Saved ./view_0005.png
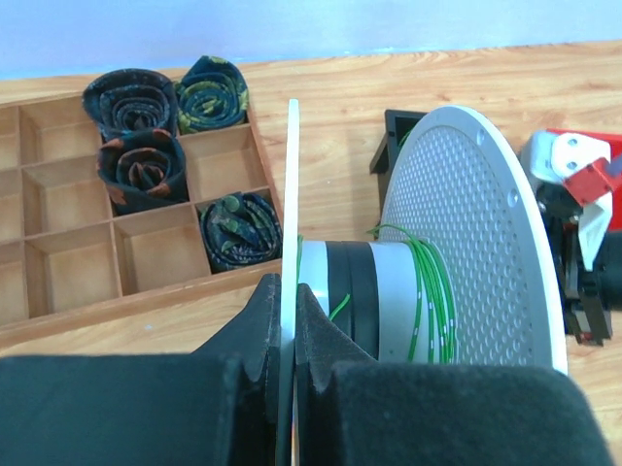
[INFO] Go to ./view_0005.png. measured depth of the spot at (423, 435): 1.2 inches.
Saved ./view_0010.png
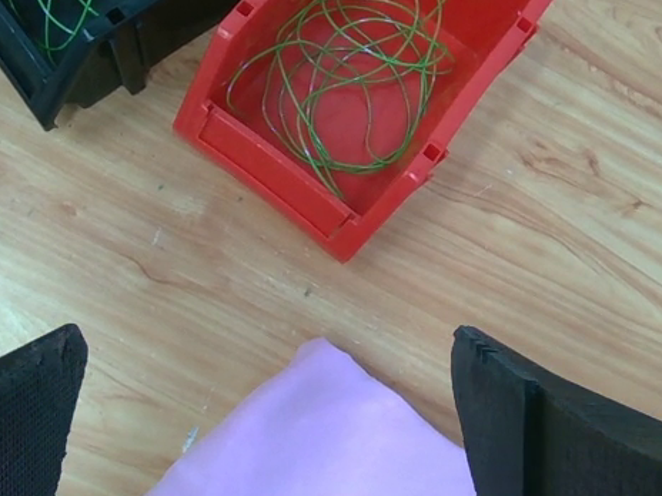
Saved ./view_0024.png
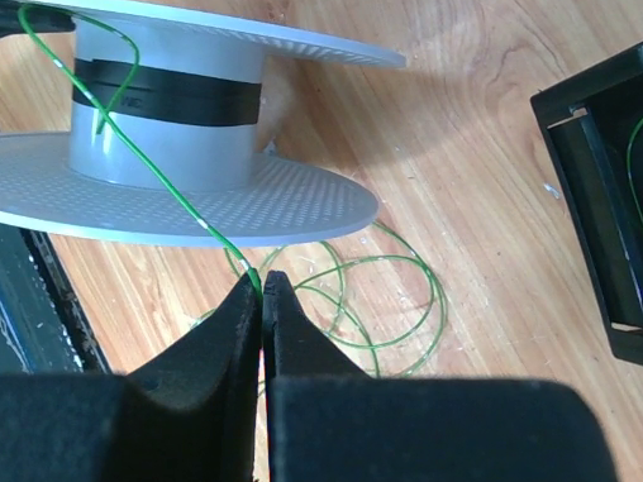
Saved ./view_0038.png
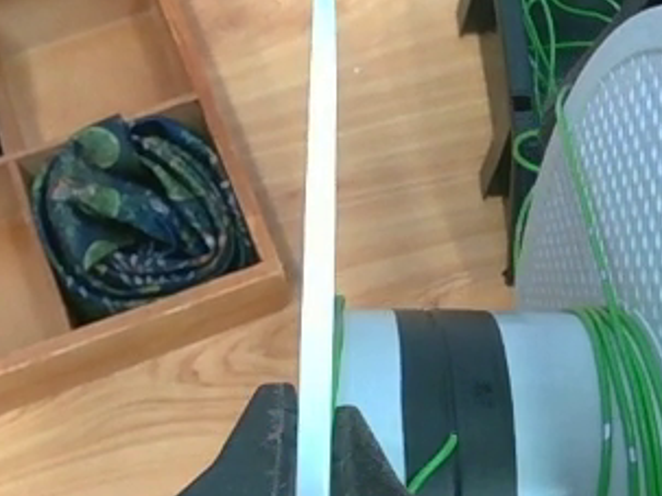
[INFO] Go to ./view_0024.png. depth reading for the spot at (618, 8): 9.6 inches.
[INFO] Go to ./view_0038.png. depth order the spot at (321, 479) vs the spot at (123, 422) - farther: The spot at (123, 422).
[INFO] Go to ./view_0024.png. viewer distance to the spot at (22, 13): 6.1 inches.
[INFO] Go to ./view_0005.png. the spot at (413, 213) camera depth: 7.6 inches.
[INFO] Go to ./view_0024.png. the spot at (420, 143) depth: 11.6 inches.
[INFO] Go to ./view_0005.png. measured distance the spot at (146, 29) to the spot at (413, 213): 18.5 inches.
